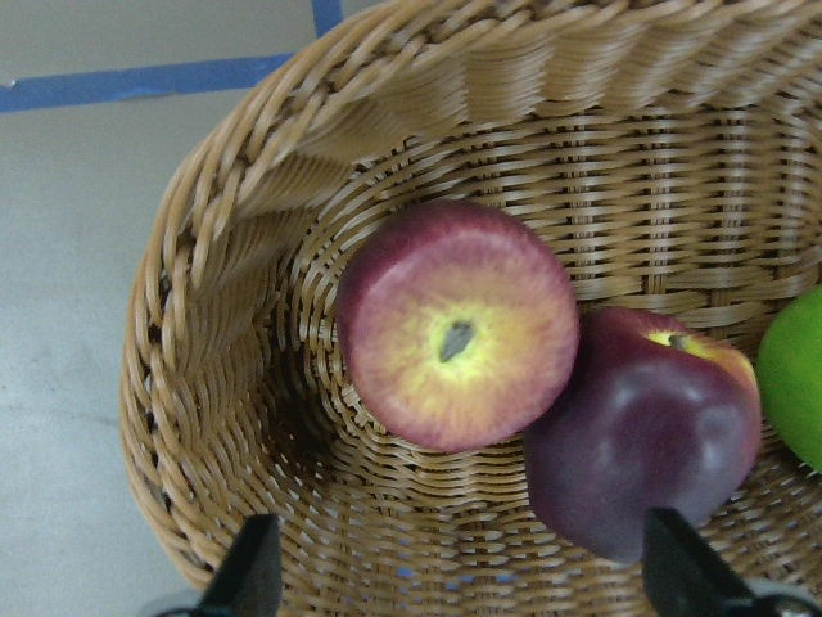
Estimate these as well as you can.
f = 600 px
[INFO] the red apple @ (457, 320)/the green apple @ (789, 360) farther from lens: the green apple
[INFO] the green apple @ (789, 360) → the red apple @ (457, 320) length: 14.1 cm
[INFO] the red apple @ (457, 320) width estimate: 7.3 cm
